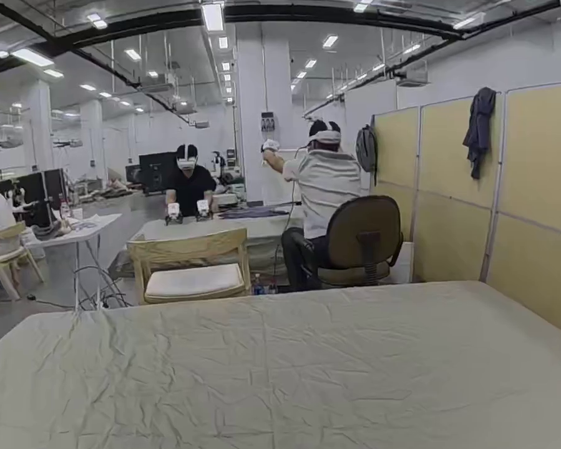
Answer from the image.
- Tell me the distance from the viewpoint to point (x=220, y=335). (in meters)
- 1.03m.
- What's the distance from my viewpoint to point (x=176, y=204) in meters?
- 3.13m.
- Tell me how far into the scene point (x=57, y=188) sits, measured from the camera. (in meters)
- 6.14m.
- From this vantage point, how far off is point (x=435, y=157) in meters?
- 2.38m.
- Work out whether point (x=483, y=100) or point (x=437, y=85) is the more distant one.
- Point (x=437, y=85).
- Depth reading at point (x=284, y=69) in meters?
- 6.62m.
